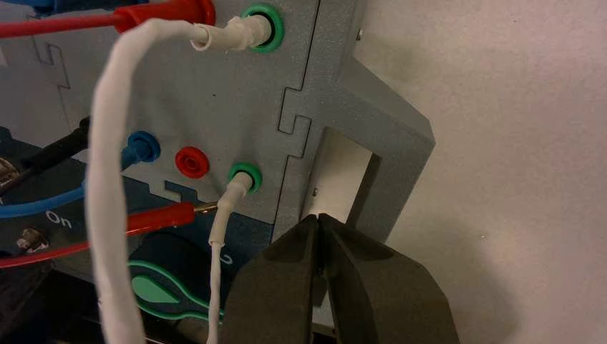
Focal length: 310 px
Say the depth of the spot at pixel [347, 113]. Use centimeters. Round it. 10 centimeters
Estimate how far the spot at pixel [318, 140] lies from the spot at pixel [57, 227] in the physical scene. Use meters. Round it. 0.18 meters
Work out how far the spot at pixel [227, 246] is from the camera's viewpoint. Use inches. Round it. 6 inches
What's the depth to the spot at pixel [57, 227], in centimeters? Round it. 18 centimeters
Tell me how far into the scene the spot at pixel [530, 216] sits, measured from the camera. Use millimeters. 200 millimeters
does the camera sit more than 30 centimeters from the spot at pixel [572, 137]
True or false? False
